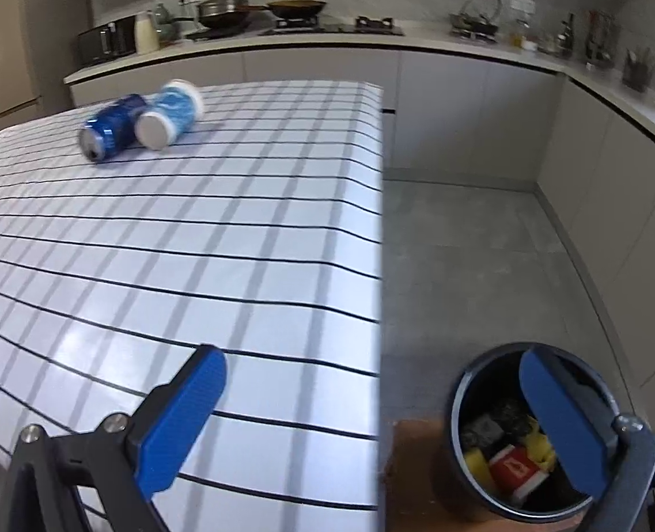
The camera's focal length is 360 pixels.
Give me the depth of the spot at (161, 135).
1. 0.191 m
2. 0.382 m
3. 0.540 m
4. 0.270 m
2
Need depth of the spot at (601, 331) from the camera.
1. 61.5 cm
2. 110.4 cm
2
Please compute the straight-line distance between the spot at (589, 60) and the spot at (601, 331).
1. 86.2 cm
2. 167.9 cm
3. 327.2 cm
2
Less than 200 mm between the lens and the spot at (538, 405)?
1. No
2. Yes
2
